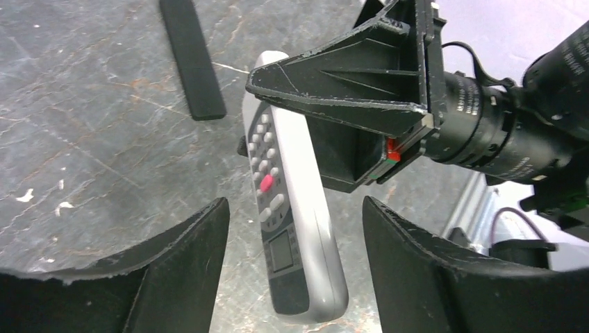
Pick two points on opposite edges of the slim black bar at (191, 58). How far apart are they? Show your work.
Real size ~ 3.9 cm
Edge pixels: (175, 63), (208, 53)
Size in the image = sqrt((208 - 175)**2 + (63 - 53)**2) = 34 px
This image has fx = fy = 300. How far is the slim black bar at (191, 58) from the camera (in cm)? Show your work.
Distance from the camera = focal length * real size / size in the image = 300 * 3.9 / 34 = 34.4 cm
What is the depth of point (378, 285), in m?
0.118
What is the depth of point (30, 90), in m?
0.247
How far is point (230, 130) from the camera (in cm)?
33.9
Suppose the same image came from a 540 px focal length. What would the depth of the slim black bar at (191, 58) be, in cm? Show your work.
Distance from the camera = focal length * real size / size in the image = 540 * 3.9 / 34 = 61.9 cm
